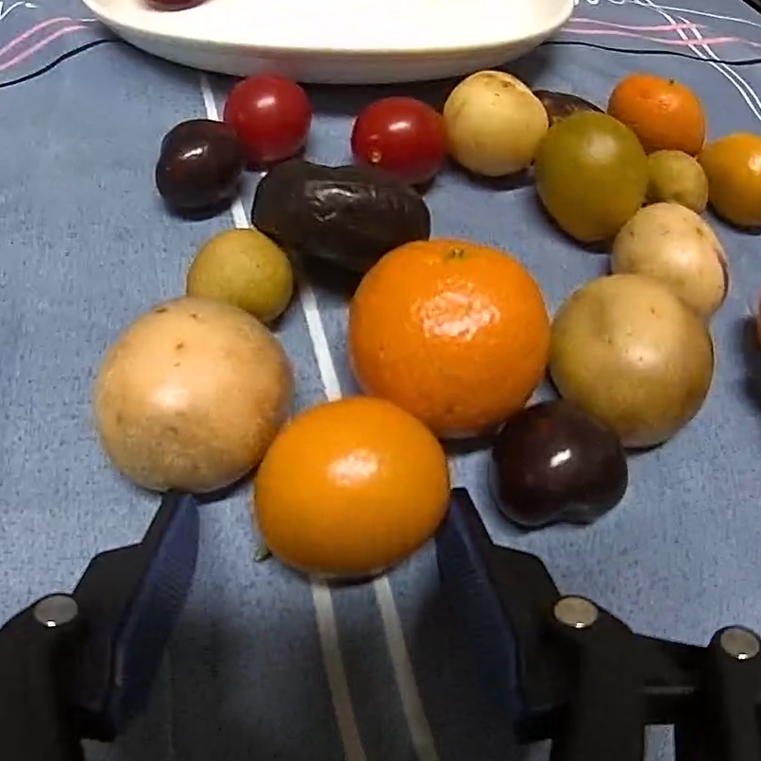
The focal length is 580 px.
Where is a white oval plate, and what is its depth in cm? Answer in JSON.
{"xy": [326, 26], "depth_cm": 24.8}
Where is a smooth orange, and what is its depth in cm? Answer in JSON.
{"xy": [352, 484], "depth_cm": 10.0}
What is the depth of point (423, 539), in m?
0.107
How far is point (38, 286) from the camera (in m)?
0.162
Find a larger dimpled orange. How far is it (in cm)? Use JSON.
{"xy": [449, 336], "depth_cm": 11.2}
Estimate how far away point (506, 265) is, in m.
0.121
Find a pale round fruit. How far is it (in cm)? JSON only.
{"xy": [191, 396], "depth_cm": 11.1}
